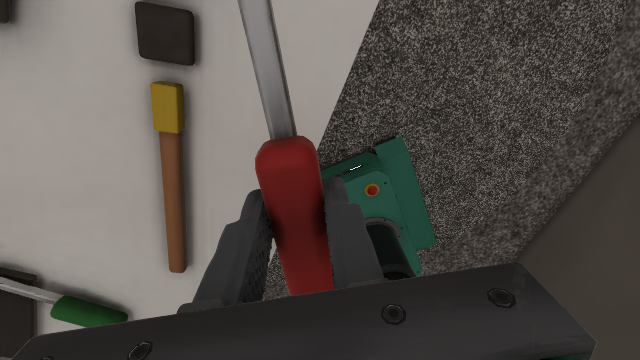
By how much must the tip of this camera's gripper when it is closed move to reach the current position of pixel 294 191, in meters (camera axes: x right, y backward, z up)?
(0.001, 0.030, 0.006)

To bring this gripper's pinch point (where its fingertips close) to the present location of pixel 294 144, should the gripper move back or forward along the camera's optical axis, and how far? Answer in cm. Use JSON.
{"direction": "back", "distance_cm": 3.1}

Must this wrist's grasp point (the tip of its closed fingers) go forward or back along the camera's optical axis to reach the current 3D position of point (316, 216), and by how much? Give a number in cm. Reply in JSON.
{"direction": "back", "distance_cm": 2.2}

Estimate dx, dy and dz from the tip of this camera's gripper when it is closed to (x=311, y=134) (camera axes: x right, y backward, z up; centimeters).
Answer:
(0.1, -19.0, 6.4)

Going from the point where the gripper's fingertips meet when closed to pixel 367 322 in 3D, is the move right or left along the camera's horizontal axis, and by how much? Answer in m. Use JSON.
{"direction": "right", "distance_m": 0.020}

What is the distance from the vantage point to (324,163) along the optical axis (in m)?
1.160

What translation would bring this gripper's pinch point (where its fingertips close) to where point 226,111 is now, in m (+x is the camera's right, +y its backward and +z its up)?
(-0.093, -0.173, 0.087)

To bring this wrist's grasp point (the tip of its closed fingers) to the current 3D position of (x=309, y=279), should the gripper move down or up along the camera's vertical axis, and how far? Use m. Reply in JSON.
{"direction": "down", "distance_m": 0.039}

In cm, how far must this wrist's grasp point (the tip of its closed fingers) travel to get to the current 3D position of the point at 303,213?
2.6

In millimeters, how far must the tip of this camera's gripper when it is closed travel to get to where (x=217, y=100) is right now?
219

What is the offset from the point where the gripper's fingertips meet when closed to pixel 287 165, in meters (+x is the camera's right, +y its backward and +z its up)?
(-0.002, 0.034, 0.016)

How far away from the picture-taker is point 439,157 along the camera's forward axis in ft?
3.853

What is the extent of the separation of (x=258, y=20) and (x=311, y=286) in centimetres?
12.0

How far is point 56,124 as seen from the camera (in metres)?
0.322

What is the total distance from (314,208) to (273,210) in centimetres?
1.8

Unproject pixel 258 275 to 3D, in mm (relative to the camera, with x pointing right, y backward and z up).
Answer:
(-22, -106, -35)

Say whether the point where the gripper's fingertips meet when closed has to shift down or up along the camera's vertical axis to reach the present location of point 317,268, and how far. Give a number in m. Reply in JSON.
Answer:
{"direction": "down", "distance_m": 0.033}

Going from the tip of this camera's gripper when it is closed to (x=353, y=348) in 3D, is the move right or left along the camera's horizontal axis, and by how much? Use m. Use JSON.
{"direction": "right", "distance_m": 0.017}

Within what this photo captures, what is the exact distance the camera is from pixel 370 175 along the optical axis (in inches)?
36.54
